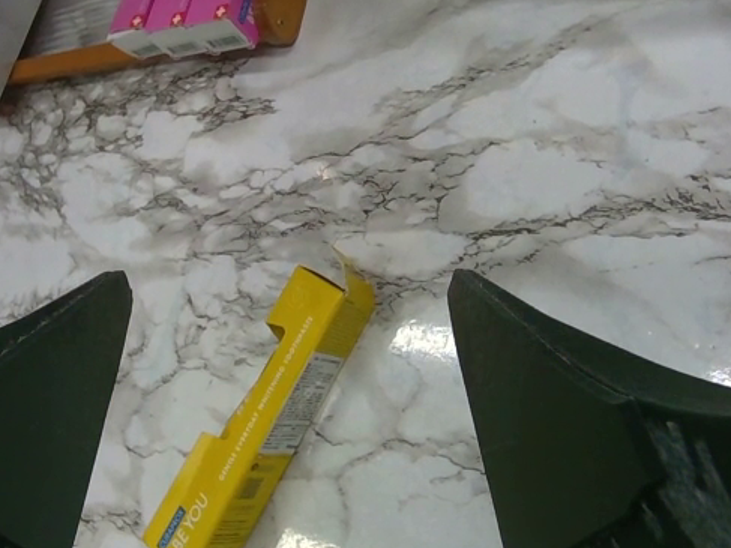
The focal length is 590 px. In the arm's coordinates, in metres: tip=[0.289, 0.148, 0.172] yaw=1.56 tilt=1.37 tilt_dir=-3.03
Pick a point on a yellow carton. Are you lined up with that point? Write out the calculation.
Yellow carton: pixel (204, 520)
Where the gripper would land if it went straight down: (466, 380)
Offset right in the picture ~ -0.120 m
Offset up in the picture ~ -0.057 m
Picture right, in the arm's axes = (cos(yaw), sin(yaw)) = (cos(1.56), sin(1.56)) = (0.011, 1.000)
Picture up, in the arm's axes = (-sin(yaw), cos(yaw)) = (-1.000, 0.011)
Move = offset right * picture right + offset up * picture up = -0.120 * (0.011, 1.000) + (-0.057) * (-1.000, 0.011) = (0.056, -0.121) m
New position = tip + move = (0.289, 0.148) + (0.056, -0.121) = (0.345, 0.027) m
Length of the move = sqrt(0.056**2 + (-0.121)**2) = 0.133 m
Lined up (within 0.02 m)? 0.133 >= 0.02, so no
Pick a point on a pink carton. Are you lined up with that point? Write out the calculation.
Pink carton: pixel (128, 35)
Where the gripper would land if it went straight down: (466, 380)
Offset right in the picture ~ -0.192 m
Offset up in the picture ~ 0.245 m
Picture right, in the arm's axes = (cos(yaw), sin(yaw)) = (cos(1.56), sin(1.56)) = (0.011, 1.000)
Picture up, in the arm's axes = (-sin(yaw), cos(yaw)) = (-1.000, 0.011)
Move = offset right * picture right + offset up * picture up = -0.192 * (0.011, 1.000) + 0.245 * (-1.000, 0.011) = (-0.247, -0.189) m
New position = tip + move = (0.289, 0.148) + (-0.247, -0.189) = (0.042, -0.041) m
Length of the move = sqrt((-0.247)**2 + (-0.189)**2) = 0.311 m
Lined up (within 0.02 m)? 0.311 >= 0.02, so no
